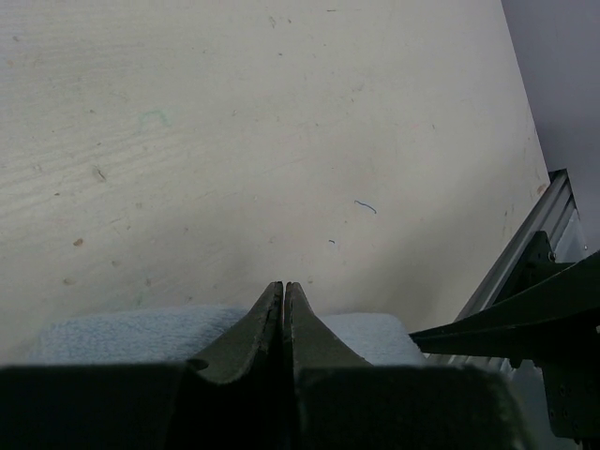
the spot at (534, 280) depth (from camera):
15.9 inches
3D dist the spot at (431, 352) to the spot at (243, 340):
5.9 inches
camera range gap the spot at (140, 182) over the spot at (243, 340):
2.9 inches
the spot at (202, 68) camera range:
7.4 inches
